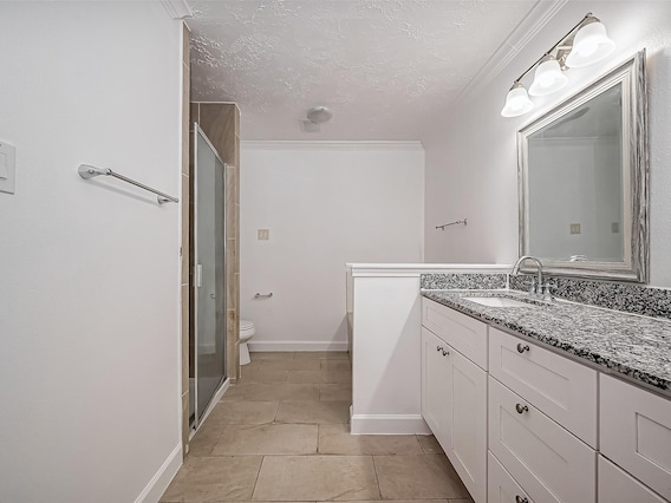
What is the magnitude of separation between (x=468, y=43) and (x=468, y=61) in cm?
21

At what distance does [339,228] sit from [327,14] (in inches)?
84.7

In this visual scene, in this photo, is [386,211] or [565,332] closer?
[565,332]

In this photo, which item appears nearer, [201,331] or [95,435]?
[95,435]

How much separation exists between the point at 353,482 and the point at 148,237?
145 centimetres

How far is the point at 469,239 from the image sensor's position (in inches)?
97.7

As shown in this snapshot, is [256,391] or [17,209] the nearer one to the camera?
[17,209]

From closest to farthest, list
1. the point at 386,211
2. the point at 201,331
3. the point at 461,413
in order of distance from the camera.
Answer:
the point at 461,413 → the point at 201,331 → the point at 386,211

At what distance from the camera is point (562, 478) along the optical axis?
778 millimetres

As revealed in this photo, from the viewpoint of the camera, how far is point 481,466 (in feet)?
3.78

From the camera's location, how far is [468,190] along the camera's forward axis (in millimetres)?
2506

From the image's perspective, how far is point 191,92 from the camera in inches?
95.2

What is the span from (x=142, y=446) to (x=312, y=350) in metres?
2.33

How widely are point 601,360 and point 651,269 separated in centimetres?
73

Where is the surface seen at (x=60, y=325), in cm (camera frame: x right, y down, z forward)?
(-75, 20, 84)

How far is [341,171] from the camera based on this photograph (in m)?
3.53

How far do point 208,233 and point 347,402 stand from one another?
1.57 metres

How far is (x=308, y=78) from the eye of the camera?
220 cm

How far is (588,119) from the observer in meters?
1.39

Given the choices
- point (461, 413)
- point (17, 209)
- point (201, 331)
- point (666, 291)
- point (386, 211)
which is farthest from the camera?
point (386, 211)

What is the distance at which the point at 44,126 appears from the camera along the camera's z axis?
30.9 inches

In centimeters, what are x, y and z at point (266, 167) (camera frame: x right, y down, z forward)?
(-79, -96, 350)

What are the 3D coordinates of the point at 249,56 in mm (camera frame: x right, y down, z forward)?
(-546, -1242, 1959)
